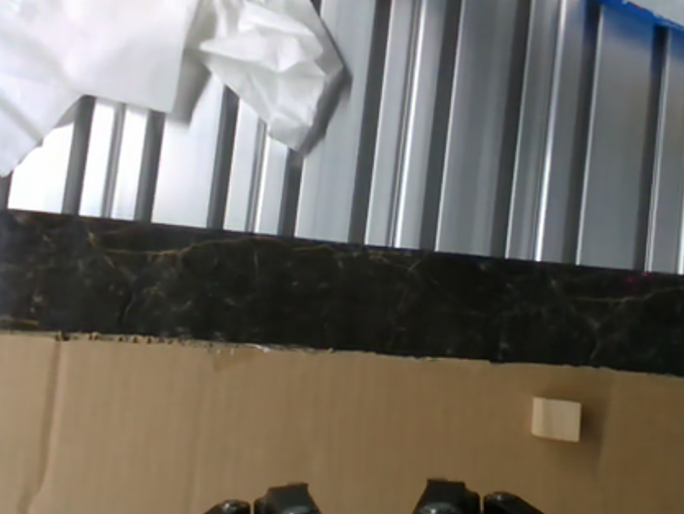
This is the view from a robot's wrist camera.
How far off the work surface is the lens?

About 408 mm.

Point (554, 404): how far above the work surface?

About 24 mm.

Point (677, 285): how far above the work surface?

About 0 mm.

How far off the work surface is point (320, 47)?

About 18 mm.

